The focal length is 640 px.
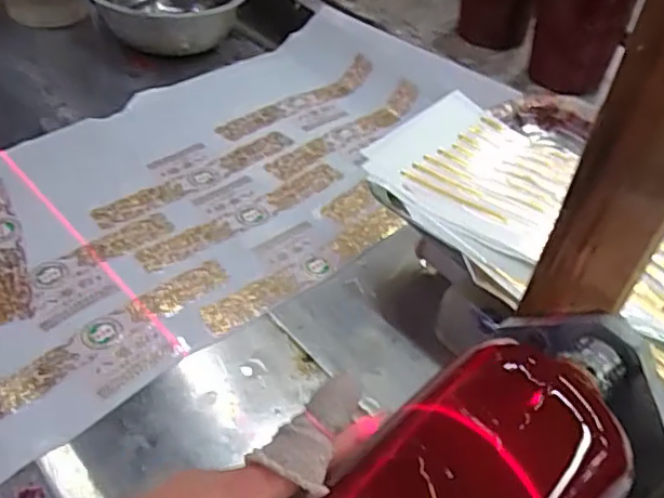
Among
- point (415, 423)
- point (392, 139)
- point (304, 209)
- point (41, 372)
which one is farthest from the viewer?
point (304, 209)

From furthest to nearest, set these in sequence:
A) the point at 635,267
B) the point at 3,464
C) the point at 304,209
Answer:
the point at 304,209
the point at 3,464
the point at 635,267

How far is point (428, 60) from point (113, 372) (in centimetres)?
40.8

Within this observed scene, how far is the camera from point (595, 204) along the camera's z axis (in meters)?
0.259

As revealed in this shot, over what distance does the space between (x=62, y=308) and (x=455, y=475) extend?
0.300m

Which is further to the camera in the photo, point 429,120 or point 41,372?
point 429,120

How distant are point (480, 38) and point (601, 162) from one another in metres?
0.463

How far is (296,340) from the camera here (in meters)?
0.416

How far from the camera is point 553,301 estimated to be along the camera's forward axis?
11.70 inches

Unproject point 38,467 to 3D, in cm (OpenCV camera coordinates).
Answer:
(-15.7, 11.7, 33.5)

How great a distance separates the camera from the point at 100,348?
39.5cm

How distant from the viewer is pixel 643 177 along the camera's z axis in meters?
0.237

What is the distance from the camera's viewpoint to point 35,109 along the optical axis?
565 mm

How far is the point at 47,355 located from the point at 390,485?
259 mm

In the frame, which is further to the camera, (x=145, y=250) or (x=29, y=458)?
(x=145, y=250)

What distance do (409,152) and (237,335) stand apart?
0.168m

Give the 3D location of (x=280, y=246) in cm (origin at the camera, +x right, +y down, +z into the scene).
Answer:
(-3.8, -0.1, 47.4)

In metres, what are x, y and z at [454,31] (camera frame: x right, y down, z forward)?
(0.130, -0.228, 0.696)

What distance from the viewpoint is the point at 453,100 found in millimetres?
484

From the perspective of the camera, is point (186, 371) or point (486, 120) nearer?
point (186, 371)

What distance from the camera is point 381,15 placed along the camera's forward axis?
697mm

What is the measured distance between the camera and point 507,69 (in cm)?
67.1

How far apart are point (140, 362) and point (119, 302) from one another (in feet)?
0.171
